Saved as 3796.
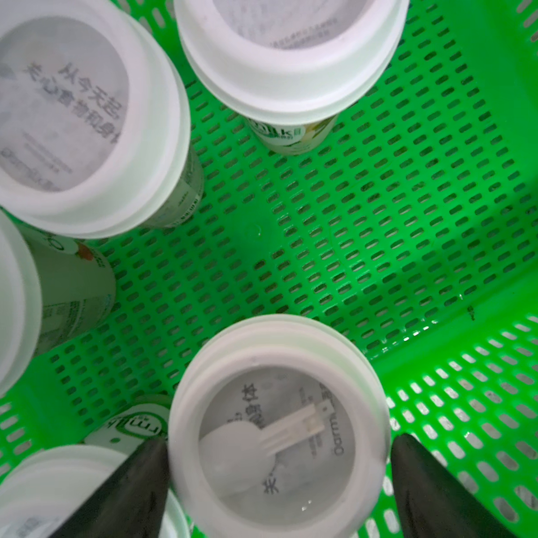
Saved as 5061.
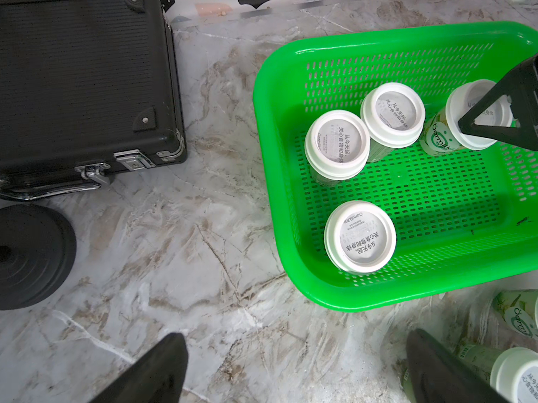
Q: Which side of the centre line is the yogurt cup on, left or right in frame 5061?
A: Right.
